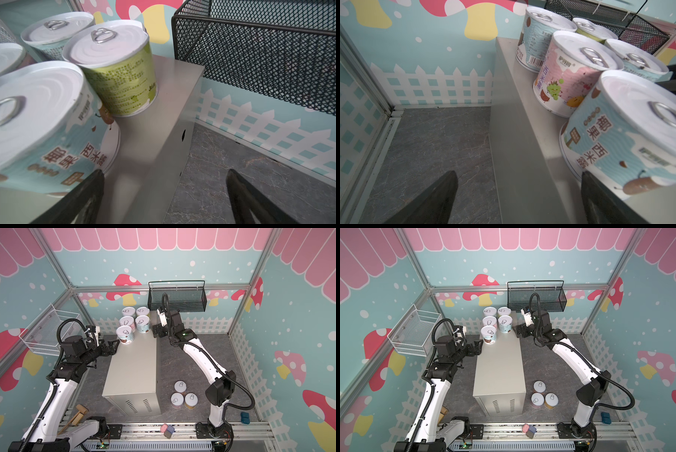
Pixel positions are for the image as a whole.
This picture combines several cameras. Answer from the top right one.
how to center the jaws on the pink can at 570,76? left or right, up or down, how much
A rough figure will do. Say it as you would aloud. five centimetres to the right, then six centimetres up
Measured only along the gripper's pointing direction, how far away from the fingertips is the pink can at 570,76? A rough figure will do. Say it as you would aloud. five centimetres
